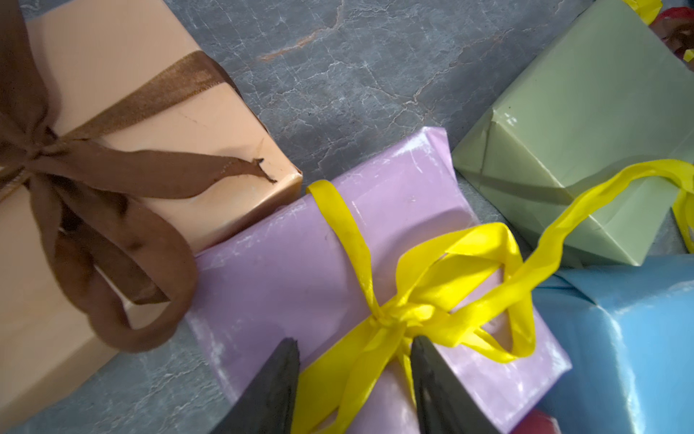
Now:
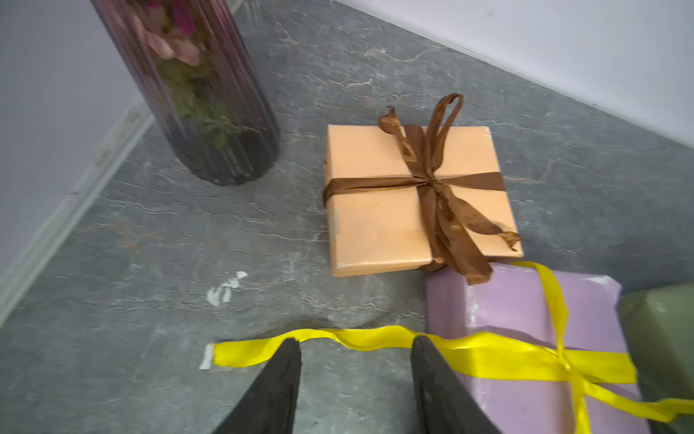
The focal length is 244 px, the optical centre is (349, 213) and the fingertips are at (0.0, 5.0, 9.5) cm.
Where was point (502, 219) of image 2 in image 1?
[238, 136]
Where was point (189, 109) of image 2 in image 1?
out of view
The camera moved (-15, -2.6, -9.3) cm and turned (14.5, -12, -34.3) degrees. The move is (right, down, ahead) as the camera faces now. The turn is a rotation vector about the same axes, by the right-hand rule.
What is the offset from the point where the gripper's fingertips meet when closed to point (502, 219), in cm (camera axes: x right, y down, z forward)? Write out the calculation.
Match in image 1: (238, 136)
Lens distortion: small
With the camera's turn undone = (238, 136) rotated by (-14.5, 12, 34.3) degrees = (335, 170)
Shift in x = 335 - 502 = -167 px
Pixels from centre = 335 - 349 = -14 px
Depth = (focal length · move right - pixels from centre · move ahead) / shift = (244 · (-15) - (-14) · (-9.3)) / (-167) = (-3660 - 130.2) / (-167) = -3790.2 / (-167) = 22.7 cm
Right of the camera = (x - centre x) · depth / focal length = (502 - 349) · 22.7 / 244 = 14.2 cm
Down from the camera = (y - centre y) · depth / focal length = (219 - 213) · 22.7 / 244 = 0.6 cm
Offset = (right, down, depth) - fingertips = (14.2, 0.6, 22.7) - (0.0, 5.0, 9.5) = (14.2, -4.4, 13.2) cm
If I closed now, would that point be between the fingertips? no
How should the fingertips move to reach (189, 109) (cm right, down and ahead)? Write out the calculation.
Match in image 1: out of view, so can't triangulate
Depth ≈ 18.3 cm
Right of the camera ≈ -12.1 cm
Down from the camera ≈ -7.4 cm
Offset = (right, down, depth) - fingertips = (-12.1, -7.4, 18.3) - (0.0, 5.0, 9.5) = (-12.1, -12.4, 8.8) cm
If I closed now, would that point be between the fingertips? no
